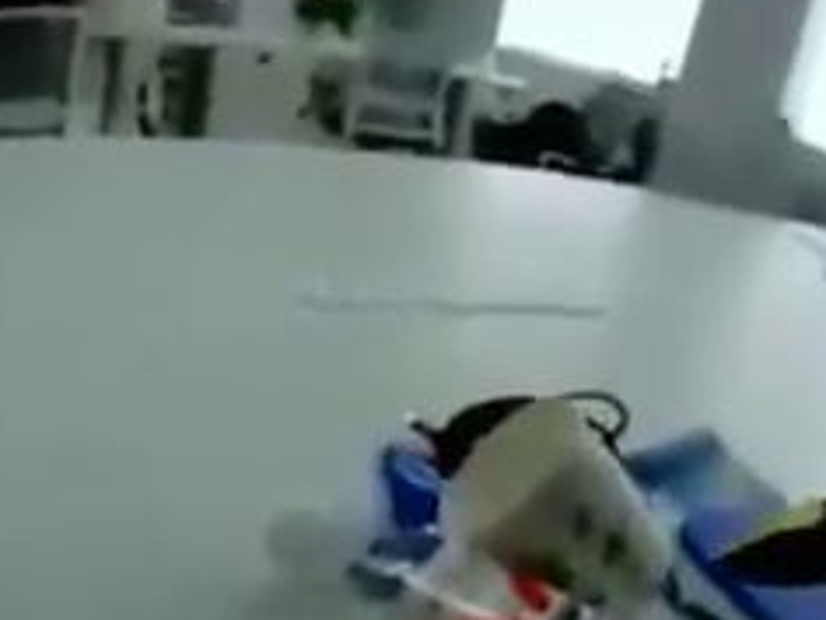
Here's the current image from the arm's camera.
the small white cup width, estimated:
0.055 m
